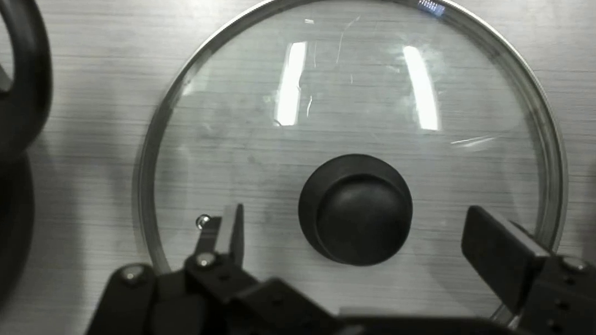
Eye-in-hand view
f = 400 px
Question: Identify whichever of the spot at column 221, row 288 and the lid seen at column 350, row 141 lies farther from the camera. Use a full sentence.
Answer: Of the spot at column 221, row 288 and the lid seen at column 350, row 141, the camera is farther from the lid seen at column 350, row 141.

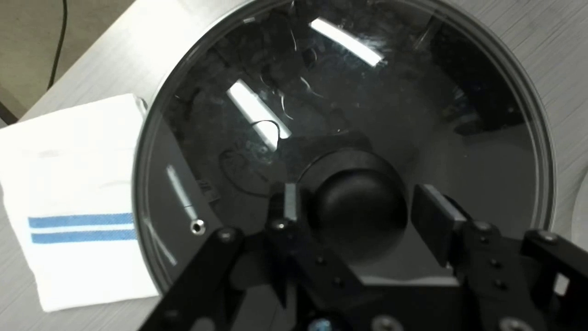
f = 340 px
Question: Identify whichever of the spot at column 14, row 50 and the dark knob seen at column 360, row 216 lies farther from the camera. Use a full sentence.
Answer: Of the spot at column 14, row 50 and the dark knob seen at column 360, row 216, the camera is farther from the spot at column 14, row 50.

